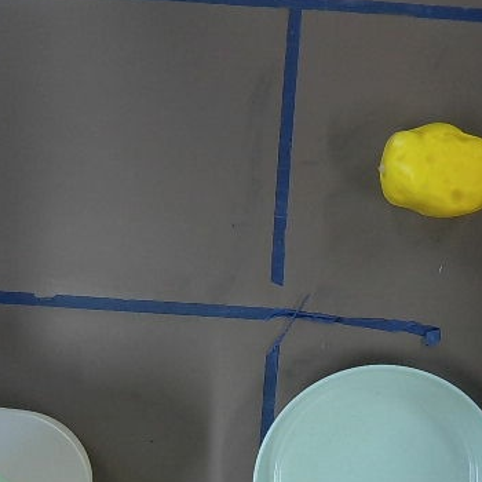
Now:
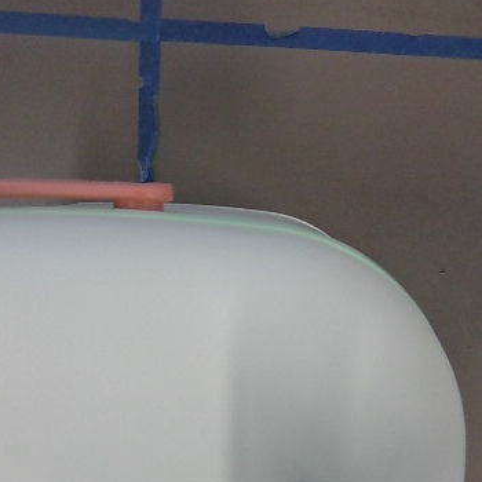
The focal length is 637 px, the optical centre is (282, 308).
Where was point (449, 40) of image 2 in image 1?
[147, 303]
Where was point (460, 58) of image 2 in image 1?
[154, 313]
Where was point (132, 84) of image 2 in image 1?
out of view
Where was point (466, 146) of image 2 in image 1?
[161, 365]
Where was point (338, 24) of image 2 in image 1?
[78, 293]
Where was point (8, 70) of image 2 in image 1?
out of view
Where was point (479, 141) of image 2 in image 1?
[170, 361]
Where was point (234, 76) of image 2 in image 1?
[16, 322]
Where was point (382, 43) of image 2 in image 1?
[106, 304]
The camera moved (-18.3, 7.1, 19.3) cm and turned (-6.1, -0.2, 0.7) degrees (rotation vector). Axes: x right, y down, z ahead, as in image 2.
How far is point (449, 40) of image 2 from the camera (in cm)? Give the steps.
Match in image 1: (147, 303)
Lens distortion: small
With the camera's turn undone = (147, 303) rotated by (6.1, 0.2, -0.7) degrees = (148, 237)
Disparity in x = 148 - 449 = -301 px
Pixels from centre = 148 - 282 = -134 px
Depth = (focal length * move right - pixels from centre * move ahead) / disparity = (637 * (-18.3) - (-134) * 19.3) / (-301) = (-11657.1 - (-2586.2)) / (-301) = -9070.9 / (-301) = 30.1 cm
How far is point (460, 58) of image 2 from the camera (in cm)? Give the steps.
Match in image 1: (154, 313)
Lens distortion: small
With the camera's turn undone = (154, 313) rotated by (6.1, 0.2, -0.7) degrees = (155, 247)
Disparity in x = 155 - 460 = -305 px
Pixels from centre = 155 - 282 = -127 px
Depth = (focal length * move right - pixels from centre * move ahead) / disparity = (637 * (-18.3) - (-127) * 19.3) / (-305) = (-11657.1 - (-2451.1)) / (-305) = -9206 / (-305) = 30.2 cm
